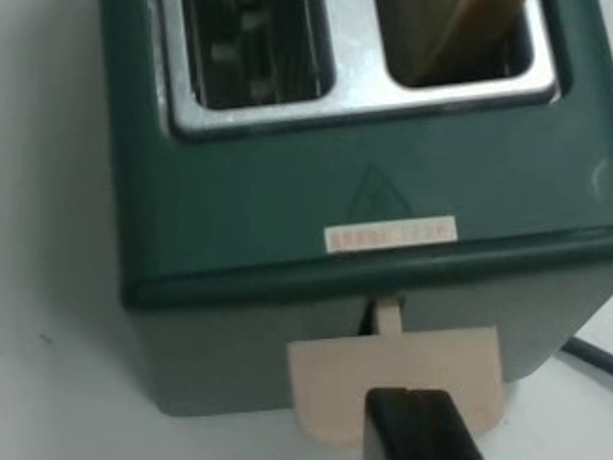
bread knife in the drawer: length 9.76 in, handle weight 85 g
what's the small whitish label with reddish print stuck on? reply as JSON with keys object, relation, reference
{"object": "label", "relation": "on", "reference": "green appliance"}

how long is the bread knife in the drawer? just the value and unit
9.76 in

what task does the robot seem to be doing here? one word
toasting

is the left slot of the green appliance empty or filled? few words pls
looks empty

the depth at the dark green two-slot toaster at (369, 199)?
26.9 centimetres

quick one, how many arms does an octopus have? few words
eight arms

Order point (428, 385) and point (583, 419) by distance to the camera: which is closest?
point (428, 385)

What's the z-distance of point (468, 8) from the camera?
28.9 centimetres

